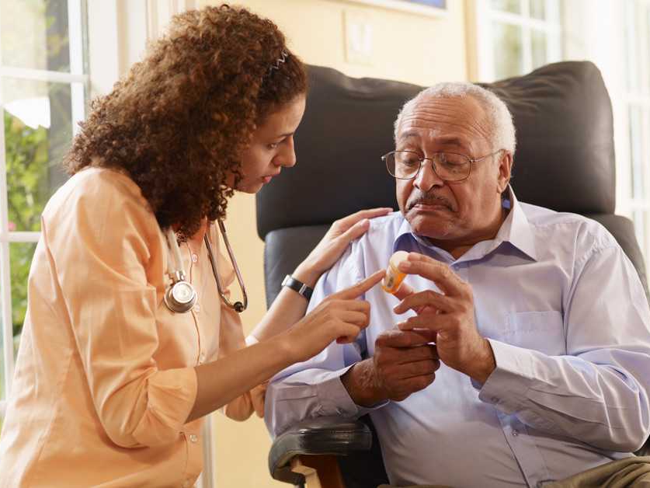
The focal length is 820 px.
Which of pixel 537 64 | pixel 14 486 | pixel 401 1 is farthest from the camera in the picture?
pixel 537 64

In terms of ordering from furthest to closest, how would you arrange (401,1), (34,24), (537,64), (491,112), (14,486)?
(537,64) → (401,1) → (34,24) → (491,112) → (14,486)

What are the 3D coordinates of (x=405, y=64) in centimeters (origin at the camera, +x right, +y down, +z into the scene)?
(26, -58, 265)

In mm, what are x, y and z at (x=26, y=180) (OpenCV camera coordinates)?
(-766, -163, 2107)

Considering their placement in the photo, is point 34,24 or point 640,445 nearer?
point 640,445

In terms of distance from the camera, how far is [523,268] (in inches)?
65.0

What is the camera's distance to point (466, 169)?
1.67m

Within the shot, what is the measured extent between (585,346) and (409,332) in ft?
1.14

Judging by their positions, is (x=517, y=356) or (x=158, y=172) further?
(x=517, y=356)

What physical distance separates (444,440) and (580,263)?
45cm

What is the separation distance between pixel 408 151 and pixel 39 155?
1010 mm

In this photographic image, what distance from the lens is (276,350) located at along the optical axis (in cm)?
125

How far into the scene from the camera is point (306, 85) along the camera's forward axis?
1.36 metres

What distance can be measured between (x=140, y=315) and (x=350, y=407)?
524 mm

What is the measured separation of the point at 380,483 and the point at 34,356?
2.55 feet

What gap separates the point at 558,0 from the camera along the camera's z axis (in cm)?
344

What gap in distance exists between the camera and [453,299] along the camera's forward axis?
1.40 metres

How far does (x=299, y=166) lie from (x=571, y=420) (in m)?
0.78

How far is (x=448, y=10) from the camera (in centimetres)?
276

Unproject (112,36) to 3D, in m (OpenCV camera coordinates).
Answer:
(-0.56, -0.54, 2.15)

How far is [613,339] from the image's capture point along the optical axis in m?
1.51

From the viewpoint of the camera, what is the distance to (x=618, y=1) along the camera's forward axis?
3401mm

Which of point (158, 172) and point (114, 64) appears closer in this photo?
point (158, 172)
